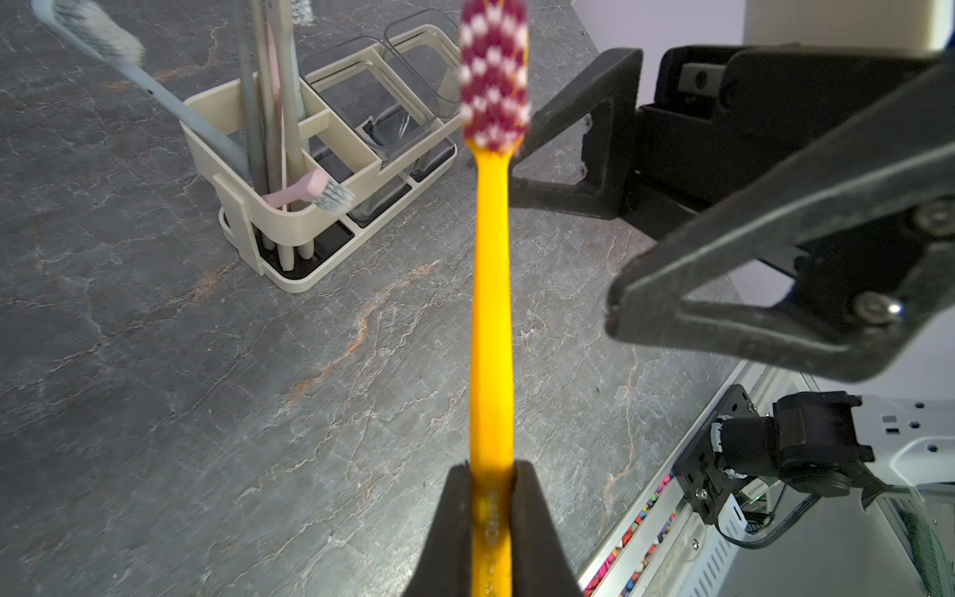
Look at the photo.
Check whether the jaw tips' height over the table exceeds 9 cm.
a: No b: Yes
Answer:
b
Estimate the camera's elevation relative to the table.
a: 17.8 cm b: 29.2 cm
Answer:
b
